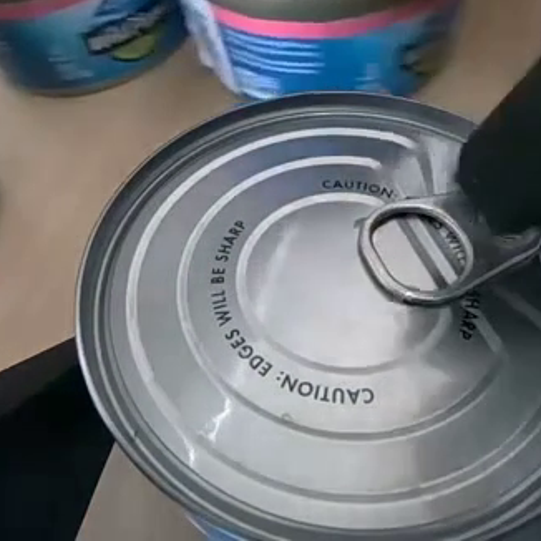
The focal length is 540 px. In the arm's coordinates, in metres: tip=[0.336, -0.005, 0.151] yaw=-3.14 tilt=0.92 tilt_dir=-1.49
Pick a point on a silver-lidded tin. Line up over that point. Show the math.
Silver-lidded tin: pixel (336, 326)
Going straight down, the gripper lands at: (341, 341)
Gap right in the picture ≈ -0.001 m
Gap up in the picture ≈ -0.010 m (measured in the arm's xy plane; from this camera angle, the point appears above the landing spot)
Picture right, in the arm's axes = (cos(yaw), sin(yaw)) = (cos(-3.14), sin(-3.14)) = (-1.000, -0.002)
Picture up, in the arm's axes = (-sin(yaw), cos(yaw)) = (0.002, -1.000)
Move = gap right × picture right + gap up × picture up = -0.001 × (-1.000, -0.002) + (-0.010) × (0.002, -1.000) = (0.001, 0.010) m
Goal = tip + move = (0.336, -0.005) + (0.001, 0.010) = (0.337, 0.005) m
Distance to move = √(0.001² + 0.010²) = 0.010 m
Lined up before moving (within 0.02 m)? 0.010 < 0.02, so yes
